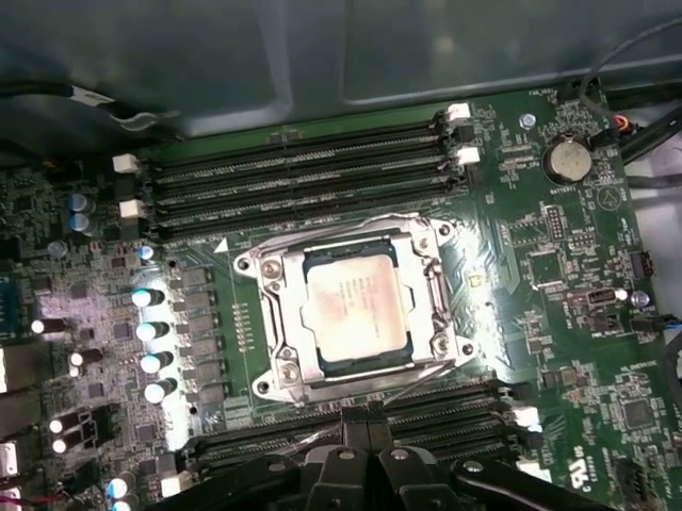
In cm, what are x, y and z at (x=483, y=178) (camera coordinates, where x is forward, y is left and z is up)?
(18.6, -6.4, 3.6)

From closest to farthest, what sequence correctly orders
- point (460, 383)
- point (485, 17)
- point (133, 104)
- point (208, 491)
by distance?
point (208, 491)
point (485, 17)
point (133, 104)
point (460, 383)

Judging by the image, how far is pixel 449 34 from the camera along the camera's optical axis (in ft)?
0.508

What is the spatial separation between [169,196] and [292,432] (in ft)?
0.391

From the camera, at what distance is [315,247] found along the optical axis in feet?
0.622

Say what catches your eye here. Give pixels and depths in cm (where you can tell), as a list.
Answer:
- thin wire lever (424, 379)
- cpu cover (279, 325): 18.7 cm

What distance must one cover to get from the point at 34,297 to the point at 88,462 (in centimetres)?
7.7

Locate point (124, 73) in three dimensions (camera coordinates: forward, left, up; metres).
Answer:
(0.148, 0.076, 0.066)

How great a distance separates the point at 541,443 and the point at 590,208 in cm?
11.3

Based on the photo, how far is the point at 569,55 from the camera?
18.6cm

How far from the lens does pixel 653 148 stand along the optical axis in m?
0.218

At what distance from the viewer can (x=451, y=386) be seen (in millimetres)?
191

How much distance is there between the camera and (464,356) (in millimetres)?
193

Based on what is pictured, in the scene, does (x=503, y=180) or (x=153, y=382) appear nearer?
(x=153, y=382)

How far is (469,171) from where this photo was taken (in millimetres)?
184

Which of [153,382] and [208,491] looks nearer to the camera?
[208,491]

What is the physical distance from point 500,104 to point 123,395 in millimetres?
223

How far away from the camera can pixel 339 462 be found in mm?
106
